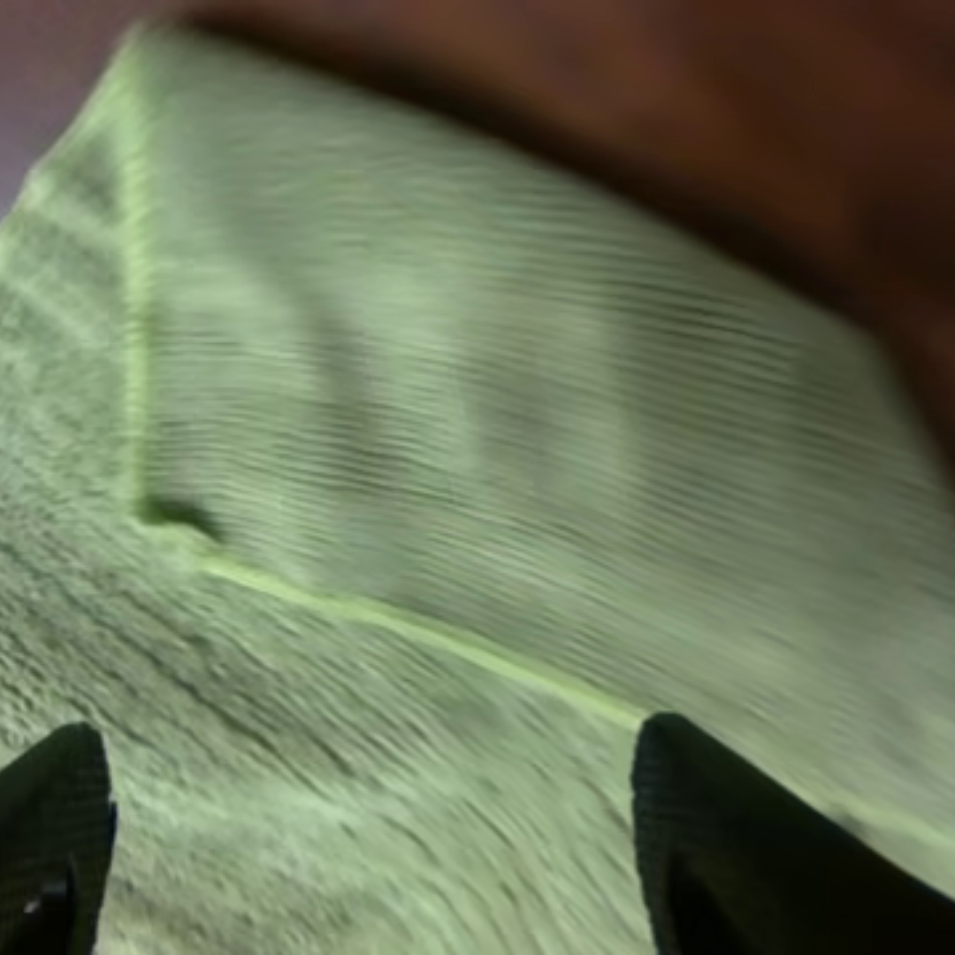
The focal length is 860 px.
move to the cloth at (367,478) in tool frame = Right 0.00 metres / up 0.00 metres / forward 0.08 metres
